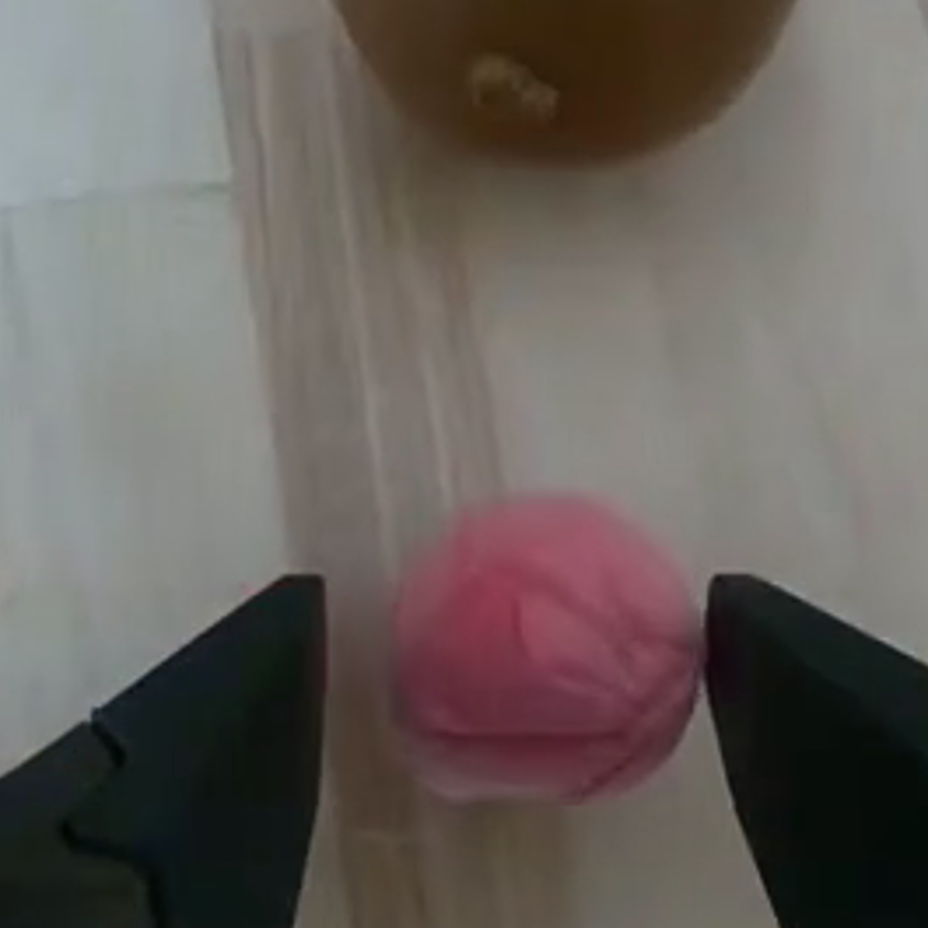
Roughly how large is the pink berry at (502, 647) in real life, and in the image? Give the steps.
Physical size ~ 2.9 cm
Endpoints: (393, 647), (702, 647)
Size in the image = 702 - 393 = 309 px
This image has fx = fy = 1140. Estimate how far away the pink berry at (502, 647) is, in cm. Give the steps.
Distance from the camera = focal length * physical size / size in the image = 1140 * 2.9 / 309 = 10.7 cm
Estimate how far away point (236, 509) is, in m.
0.122
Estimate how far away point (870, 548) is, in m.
0.128
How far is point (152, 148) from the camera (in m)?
0.134
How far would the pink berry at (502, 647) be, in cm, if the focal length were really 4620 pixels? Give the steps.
Distance from the camera = focal length * physical size / size in the image = 4620 * 2.9 / 309 = 43.4 cm
